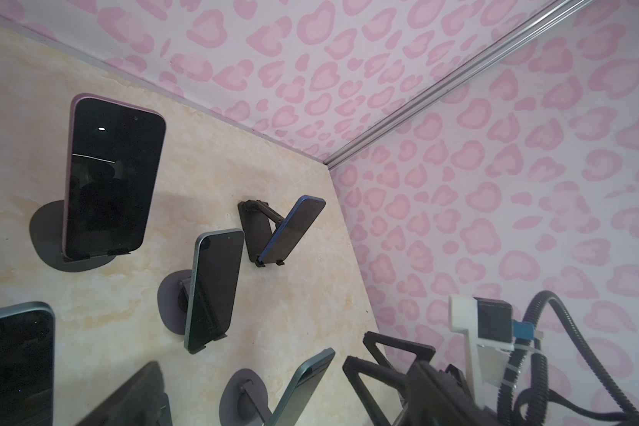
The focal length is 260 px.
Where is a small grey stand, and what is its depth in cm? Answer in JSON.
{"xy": [173, 289], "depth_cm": 35.4}
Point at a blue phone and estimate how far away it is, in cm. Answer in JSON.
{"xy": [308, 206], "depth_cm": 42.1}
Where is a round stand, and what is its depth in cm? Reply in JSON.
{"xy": [45, 224], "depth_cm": 27.9}
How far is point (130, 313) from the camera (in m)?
0.31
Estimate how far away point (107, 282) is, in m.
0.30
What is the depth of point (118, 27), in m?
0.38
